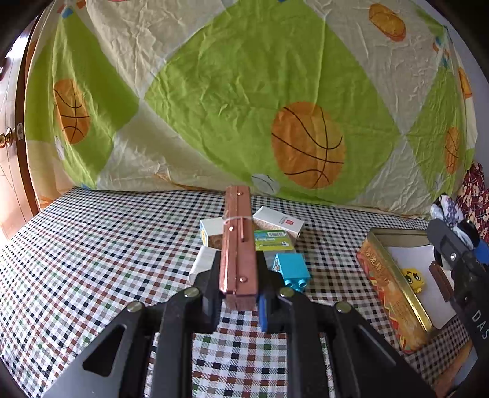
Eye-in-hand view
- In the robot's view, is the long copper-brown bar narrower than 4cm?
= Yes.
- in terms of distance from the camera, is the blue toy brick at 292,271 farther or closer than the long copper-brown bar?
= farther
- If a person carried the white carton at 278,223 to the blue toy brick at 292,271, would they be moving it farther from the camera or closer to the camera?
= closer
